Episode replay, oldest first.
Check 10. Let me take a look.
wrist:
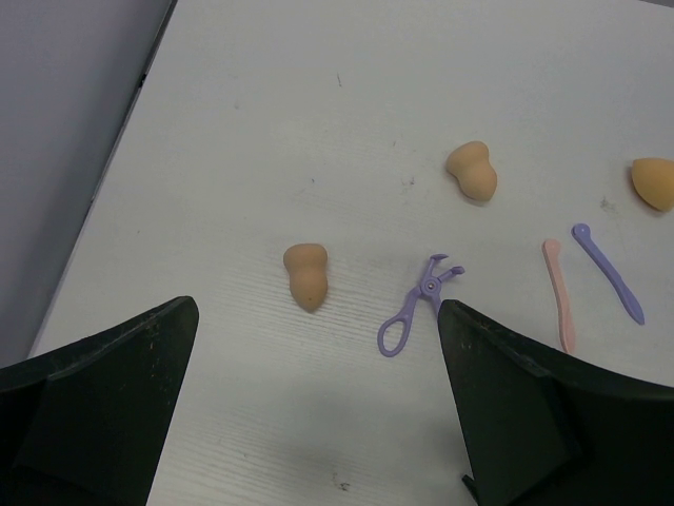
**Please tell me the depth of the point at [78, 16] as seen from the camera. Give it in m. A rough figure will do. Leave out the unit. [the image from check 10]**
0.36

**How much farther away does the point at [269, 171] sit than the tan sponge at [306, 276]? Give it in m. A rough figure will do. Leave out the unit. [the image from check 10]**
0.05

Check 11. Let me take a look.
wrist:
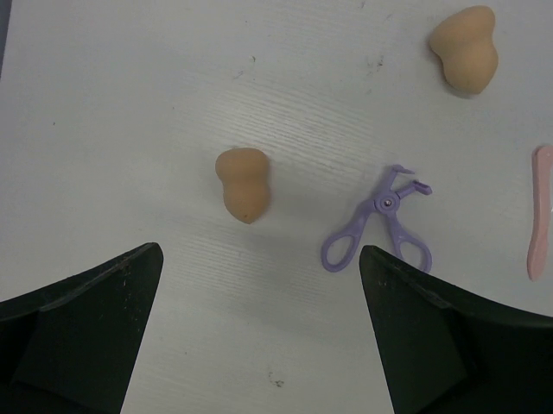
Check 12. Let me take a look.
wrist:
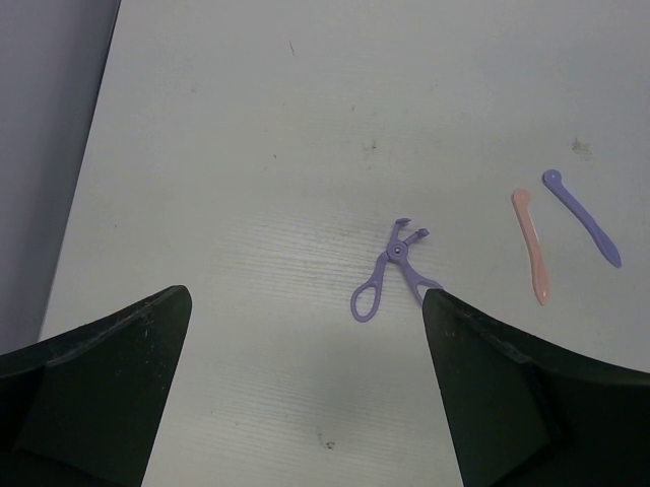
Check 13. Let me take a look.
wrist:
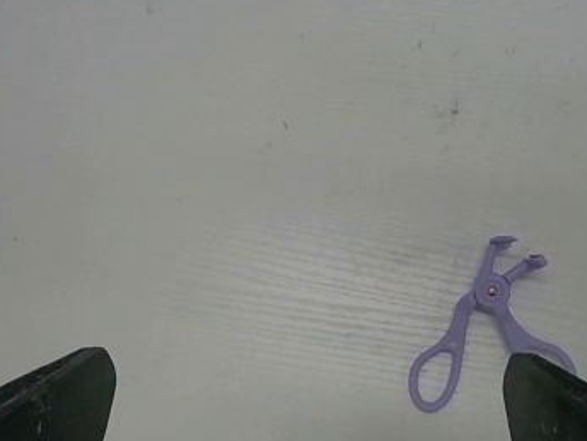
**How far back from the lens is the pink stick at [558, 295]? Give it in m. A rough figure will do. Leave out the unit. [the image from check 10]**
0.37

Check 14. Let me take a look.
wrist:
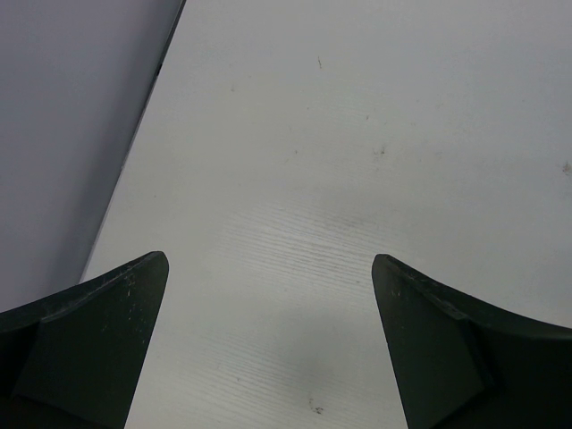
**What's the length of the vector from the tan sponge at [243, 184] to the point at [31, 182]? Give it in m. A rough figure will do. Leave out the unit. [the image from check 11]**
0.18

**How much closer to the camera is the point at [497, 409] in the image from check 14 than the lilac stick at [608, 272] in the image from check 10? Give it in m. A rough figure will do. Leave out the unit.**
0.31

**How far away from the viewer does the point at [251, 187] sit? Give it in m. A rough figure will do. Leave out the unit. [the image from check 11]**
0.24

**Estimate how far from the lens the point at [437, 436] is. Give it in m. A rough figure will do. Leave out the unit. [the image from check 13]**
0.33

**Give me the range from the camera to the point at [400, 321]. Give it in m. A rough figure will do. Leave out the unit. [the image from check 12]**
0.35

